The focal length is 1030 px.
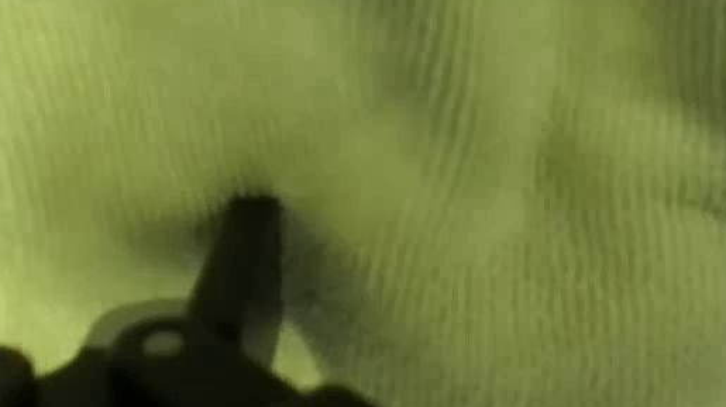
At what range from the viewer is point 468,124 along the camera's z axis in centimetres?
13.8

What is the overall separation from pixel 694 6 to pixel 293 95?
0.175 feet

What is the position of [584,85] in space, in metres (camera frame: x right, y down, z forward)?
(0.030, -0.016, 0.137)

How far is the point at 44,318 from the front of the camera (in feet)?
0.508

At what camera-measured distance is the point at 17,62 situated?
137 mm

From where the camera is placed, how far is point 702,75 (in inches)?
5.12

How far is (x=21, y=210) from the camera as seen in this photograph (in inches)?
5.75

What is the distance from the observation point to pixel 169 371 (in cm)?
11.1

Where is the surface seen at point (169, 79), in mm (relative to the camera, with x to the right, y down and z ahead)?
(-26, -17, 140)

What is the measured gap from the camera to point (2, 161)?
143 mm

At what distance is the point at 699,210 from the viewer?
139 mm

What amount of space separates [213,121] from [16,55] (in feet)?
0.090

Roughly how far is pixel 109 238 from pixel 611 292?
0.235 ft

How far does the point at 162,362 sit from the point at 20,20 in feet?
0.171

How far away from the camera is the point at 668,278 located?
5.61 inches

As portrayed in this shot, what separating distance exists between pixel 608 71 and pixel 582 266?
0.028 meters

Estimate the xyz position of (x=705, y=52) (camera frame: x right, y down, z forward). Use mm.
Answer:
(43, -19, 129)

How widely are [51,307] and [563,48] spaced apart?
0.083m
